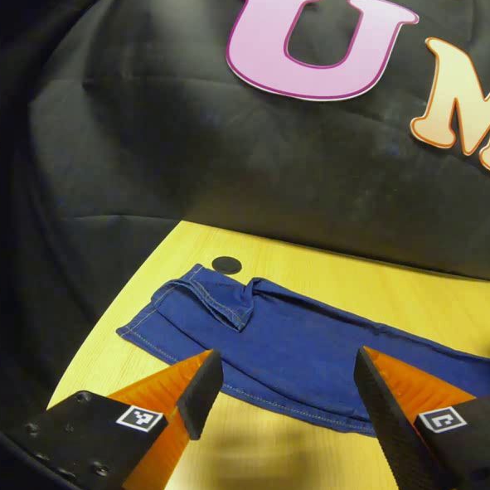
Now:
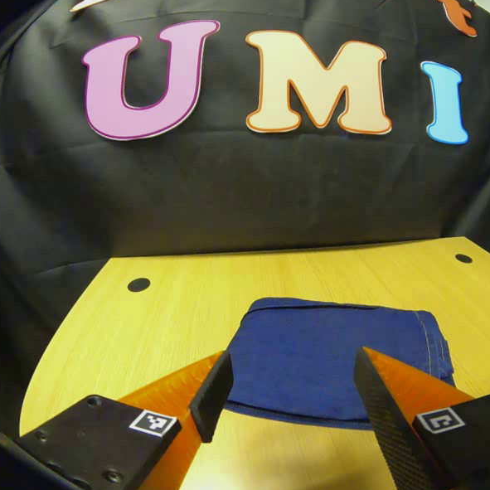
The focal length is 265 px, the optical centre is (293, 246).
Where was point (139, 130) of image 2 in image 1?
[296, 88]
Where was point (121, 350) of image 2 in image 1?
hidden
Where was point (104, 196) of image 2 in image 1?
[209, 149]
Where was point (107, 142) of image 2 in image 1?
[245, 87]
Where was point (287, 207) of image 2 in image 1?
[408, 221]
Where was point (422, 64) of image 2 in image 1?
out of view
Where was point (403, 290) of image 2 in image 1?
[482, 327]
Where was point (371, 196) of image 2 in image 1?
[475, 231]
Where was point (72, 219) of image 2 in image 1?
[150, 164]
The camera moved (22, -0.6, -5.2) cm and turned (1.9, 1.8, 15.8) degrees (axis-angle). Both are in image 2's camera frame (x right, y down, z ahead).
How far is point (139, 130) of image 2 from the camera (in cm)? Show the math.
Match in image 1: (296, 88)
Lens distortion: too large to triangulate
Estimated depth ~ 42.0 cm
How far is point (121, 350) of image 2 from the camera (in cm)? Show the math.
Match in image 1: hidden, so can't triangulate
Estimated depth ~ 34.0 cm
